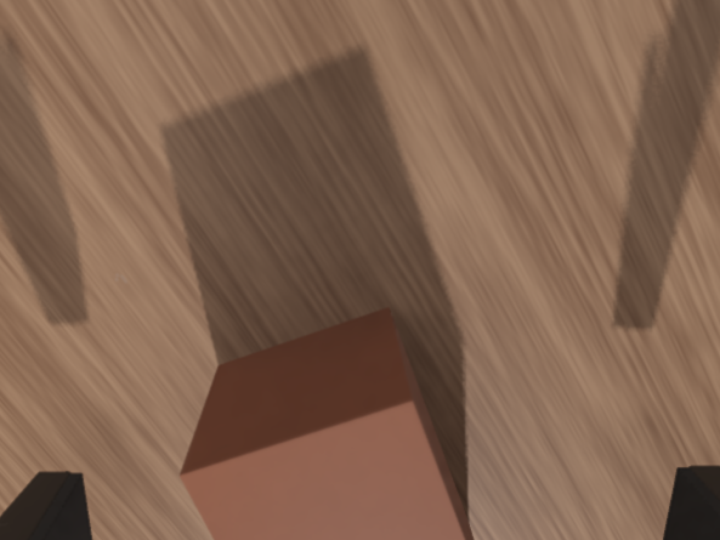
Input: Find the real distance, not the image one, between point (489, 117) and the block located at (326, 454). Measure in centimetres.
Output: ~6.8 cm
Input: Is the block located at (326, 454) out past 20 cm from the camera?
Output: nope
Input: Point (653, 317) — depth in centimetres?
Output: ~13.2 cm
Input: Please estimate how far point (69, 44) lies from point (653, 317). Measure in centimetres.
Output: ~12.6 cm
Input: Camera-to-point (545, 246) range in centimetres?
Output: ~12.6 cm
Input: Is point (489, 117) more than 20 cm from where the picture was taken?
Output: nope
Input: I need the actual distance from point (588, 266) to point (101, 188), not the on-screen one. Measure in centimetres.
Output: ~9.8 cm
